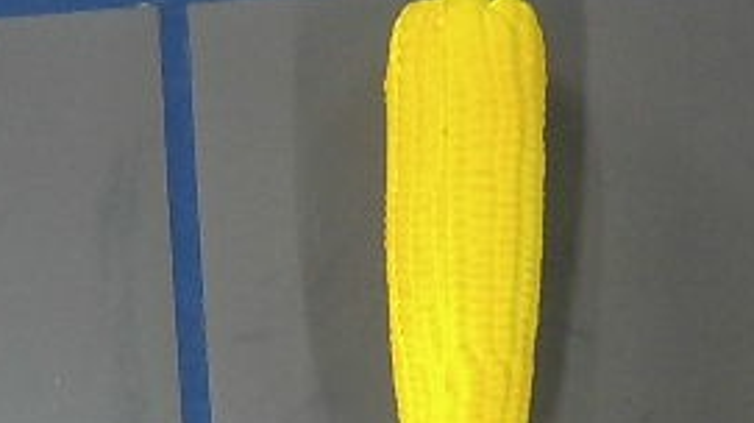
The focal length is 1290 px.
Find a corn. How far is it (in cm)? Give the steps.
Position in the image: (466, 48)
Endpoints: (388, 272), (538, 272)
Apparent size = 538 - 388 = 150 px
Physical size ~ 4.6 cm
Depth = focal length * physical size / apparent size = 1290 * 4.6 / 150 = 39.6 cm
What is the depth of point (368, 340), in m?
0.432
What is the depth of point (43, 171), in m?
0.432
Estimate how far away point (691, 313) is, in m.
0.430
